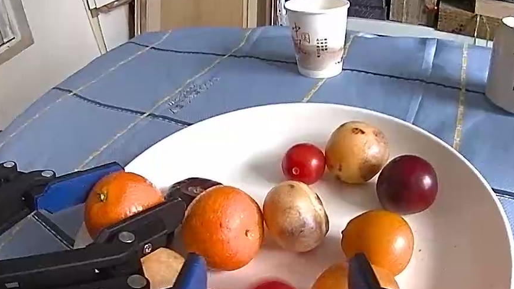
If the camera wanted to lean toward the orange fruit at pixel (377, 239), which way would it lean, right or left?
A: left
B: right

B: right

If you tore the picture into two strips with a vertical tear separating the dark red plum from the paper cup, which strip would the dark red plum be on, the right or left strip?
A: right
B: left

A: right

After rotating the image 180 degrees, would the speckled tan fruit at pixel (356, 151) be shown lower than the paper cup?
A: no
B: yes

A: no

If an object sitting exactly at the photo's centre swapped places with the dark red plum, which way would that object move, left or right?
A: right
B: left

A: right

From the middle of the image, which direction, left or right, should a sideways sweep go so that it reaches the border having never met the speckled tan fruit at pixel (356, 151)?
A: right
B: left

B: left

